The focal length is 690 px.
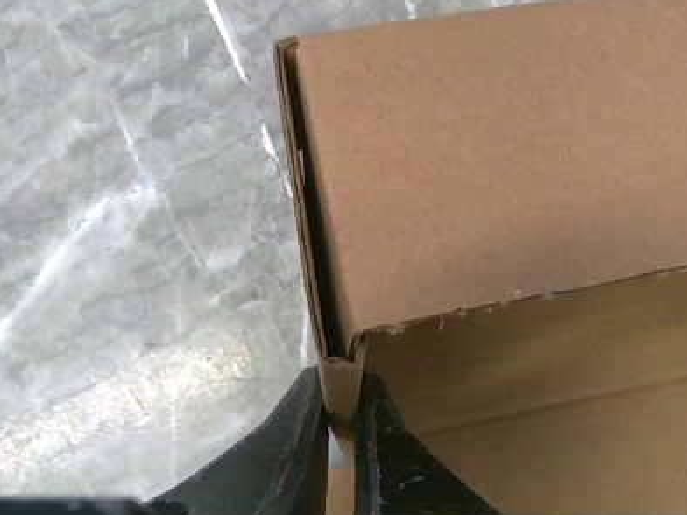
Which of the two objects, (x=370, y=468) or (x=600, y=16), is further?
(x=600, y=16)

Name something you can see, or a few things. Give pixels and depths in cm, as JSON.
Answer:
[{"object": "upright side wall", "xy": [605, 146], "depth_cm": 10.0}]

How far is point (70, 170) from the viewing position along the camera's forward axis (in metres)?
0.193

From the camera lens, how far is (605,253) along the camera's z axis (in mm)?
93

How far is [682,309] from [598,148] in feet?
0.362

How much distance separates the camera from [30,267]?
18.7 cm

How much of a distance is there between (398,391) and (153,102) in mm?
105

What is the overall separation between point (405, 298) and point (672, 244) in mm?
39

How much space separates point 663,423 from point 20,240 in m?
0.182

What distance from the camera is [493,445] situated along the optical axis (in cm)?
17.9

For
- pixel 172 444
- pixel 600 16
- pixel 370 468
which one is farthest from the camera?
pixel 172 444

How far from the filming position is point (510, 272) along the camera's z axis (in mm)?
91

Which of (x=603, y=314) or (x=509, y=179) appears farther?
(x=603, y=314)

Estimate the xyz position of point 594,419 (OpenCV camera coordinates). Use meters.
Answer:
(0.068, 0.044, 0.180)

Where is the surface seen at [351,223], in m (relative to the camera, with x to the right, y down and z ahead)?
(0.001, -0.005, 0.094)

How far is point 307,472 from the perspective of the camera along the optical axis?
98mm

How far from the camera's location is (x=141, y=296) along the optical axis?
18.6 cm

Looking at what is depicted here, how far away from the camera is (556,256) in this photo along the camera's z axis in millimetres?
93
